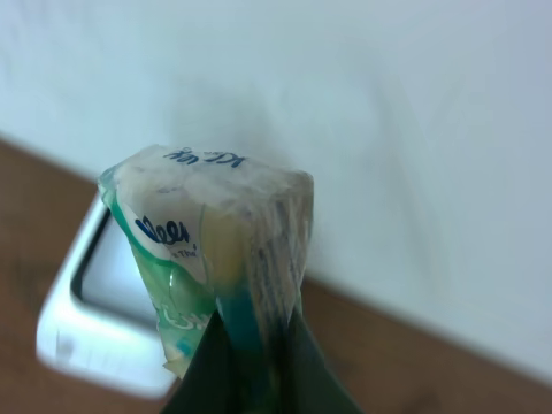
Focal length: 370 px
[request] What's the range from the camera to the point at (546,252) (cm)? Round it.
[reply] Somewhere near 28 cm.
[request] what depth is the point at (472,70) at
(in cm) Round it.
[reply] It's about 20 cm away.
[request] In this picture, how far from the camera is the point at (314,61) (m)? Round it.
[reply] It's roughly 0.21 m from the lens.
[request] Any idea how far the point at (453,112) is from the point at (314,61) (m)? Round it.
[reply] Roughly 0.08 m in a straight line.
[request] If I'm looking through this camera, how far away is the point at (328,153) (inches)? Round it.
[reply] 10 in, roughly.
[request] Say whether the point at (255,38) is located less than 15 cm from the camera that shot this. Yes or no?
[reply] No.
